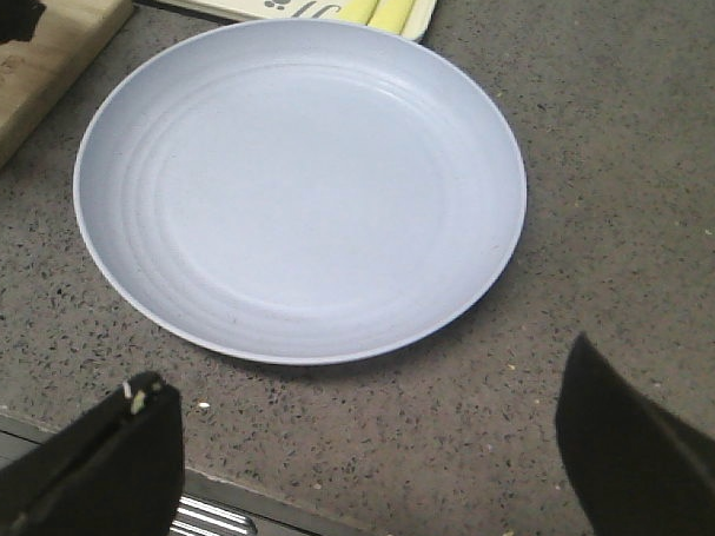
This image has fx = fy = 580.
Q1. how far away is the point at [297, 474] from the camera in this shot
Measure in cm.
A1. About 24.3 cm

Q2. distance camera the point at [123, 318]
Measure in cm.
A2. About 27.6 cm

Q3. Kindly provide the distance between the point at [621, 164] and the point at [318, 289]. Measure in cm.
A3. About 20.2 cm

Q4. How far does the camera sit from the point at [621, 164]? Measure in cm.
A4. About 35.0 cm

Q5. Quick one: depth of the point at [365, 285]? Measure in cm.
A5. About 28.9 cm

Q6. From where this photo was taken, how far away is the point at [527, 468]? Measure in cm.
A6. About 25.2 cm

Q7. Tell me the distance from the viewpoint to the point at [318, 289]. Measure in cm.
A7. About 28.7 cm

